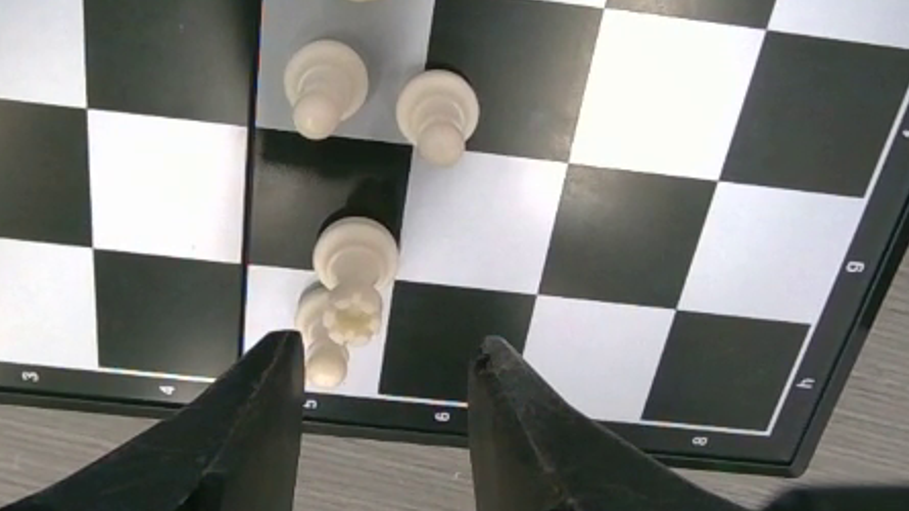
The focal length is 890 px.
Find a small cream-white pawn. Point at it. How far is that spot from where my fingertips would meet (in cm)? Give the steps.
Where the fingertips would meet: at (379, 353), depth ≈ 14.9 cm
Small cream-white pawn: at (436, 103), depth ≈ 16.5 cm
Forward = object depth - fingertip depth = 16.5 - 14.9 = 1.6 cm
Right of the fingertips ≈ 1.0 cm
Down from the fingertips ≈ -4.5 cm
Straight-line distance = √(forward² + right² + down²) = √(1.6² + 1.0² + (-4.5)²) = 4.9 cm
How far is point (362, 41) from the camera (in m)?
0.17
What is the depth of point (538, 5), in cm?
16.4
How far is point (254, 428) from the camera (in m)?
0.10
